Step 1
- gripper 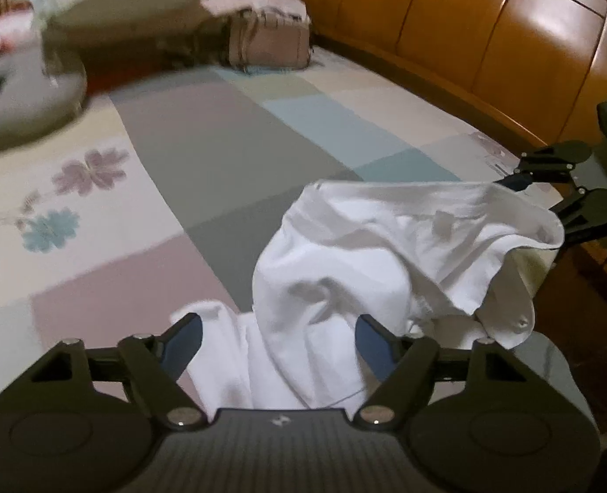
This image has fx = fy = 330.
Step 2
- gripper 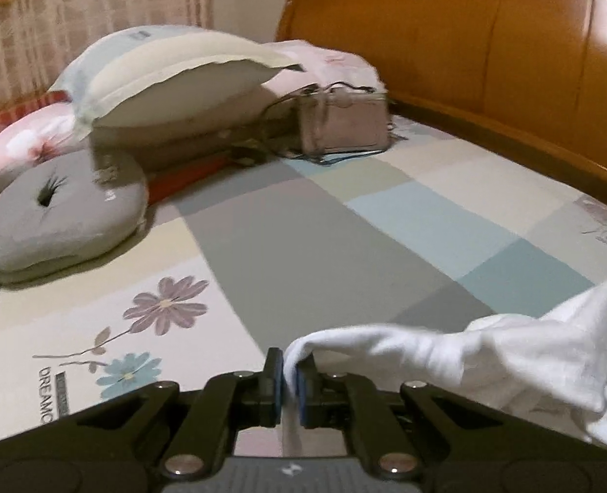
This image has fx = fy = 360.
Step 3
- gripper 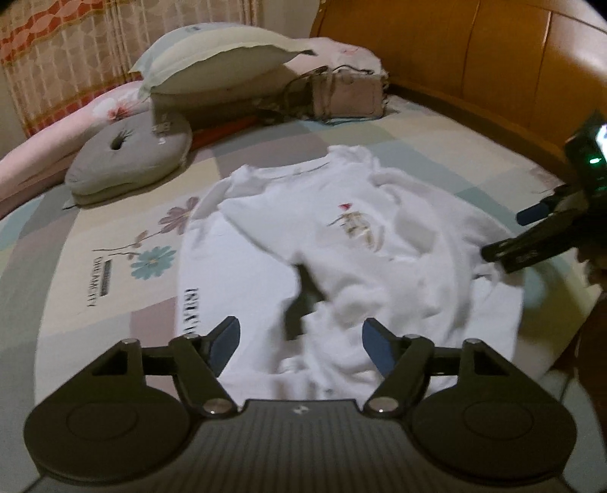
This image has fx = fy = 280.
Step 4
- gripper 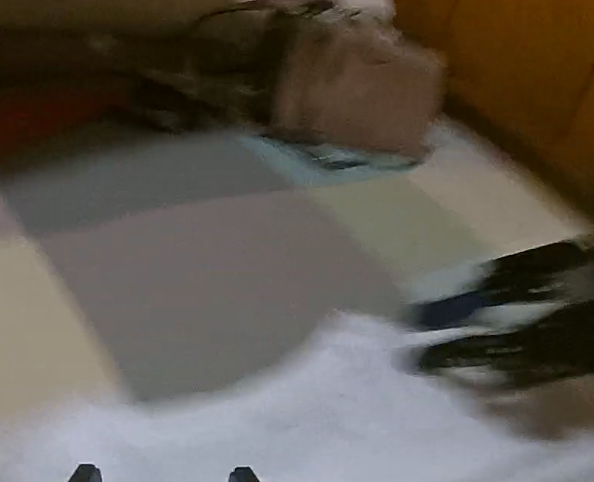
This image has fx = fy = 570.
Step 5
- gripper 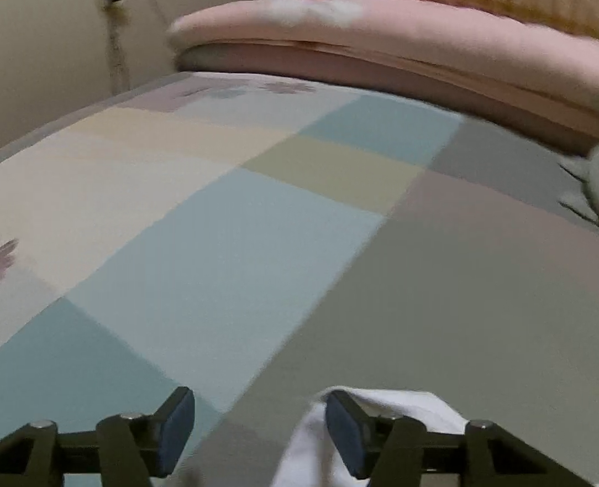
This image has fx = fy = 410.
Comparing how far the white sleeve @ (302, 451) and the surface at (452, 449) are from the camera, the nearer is the surface at (452, 449).
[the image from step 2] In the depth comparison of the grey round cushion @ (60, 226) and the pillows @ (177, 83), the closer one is the grey round cushion.
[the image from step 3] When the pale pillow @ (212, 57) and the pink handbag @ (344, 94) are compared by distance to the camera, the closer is the pale pillow.
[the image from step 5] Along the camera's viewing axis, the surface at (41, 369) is nine inches out.
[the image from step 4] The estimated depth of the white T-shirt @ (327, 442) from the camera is ten inches.
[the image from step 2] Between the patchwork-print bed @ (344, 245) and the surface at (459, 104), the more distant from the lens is the surface at (459, 104).
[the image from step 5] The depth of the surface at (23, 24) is thirty-eight inches.
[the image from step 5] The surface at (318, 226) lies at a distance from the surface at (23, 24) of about fifty inches.
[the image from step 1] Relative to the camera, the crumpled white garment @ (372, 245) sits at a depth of six inches.
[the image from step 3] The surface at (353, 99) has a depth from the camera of twenty-seven inches.
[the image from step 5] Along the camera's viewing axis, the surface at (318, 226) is fourteen inches out.
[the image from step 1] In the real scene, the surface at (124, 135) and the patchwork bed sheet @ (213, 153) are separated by six inches, point to point.
